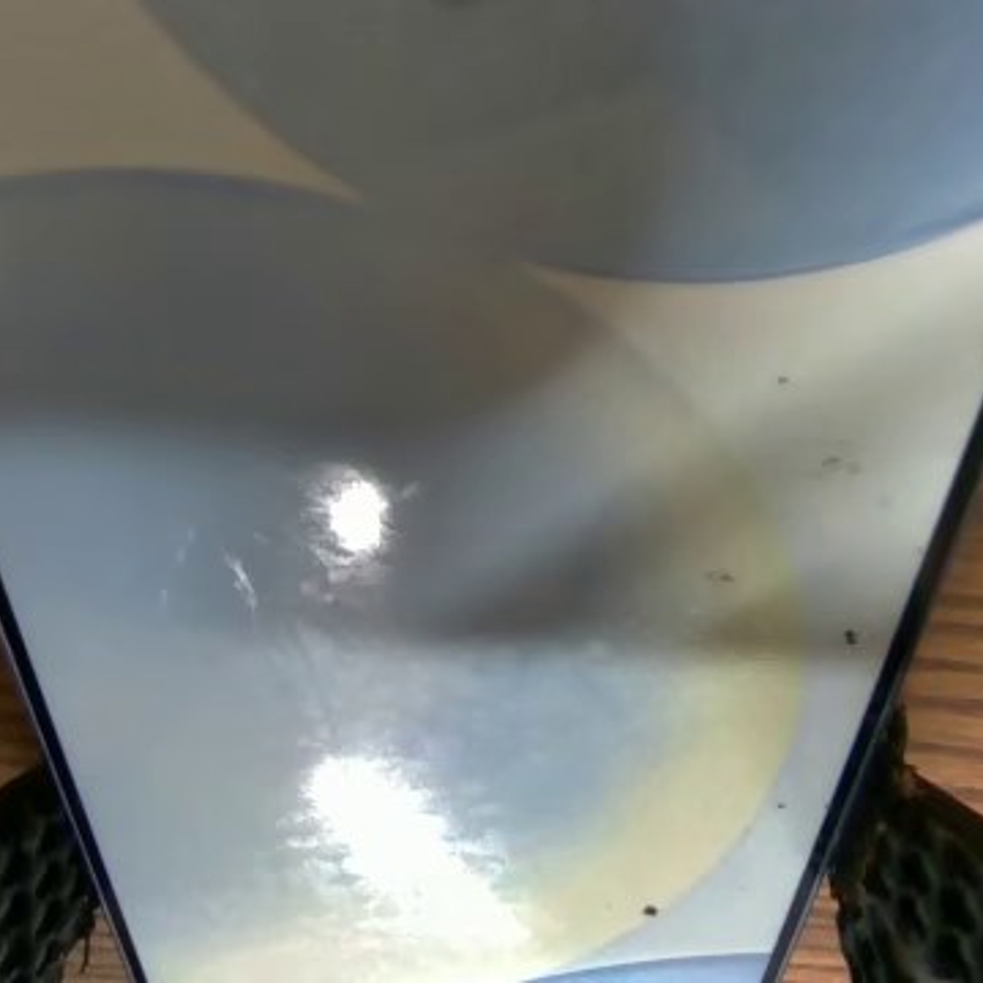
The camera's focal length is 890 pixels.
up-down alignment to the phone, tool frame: up 5.4cm
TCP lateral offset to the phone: right 0.3cm
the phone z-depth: 6.6cm
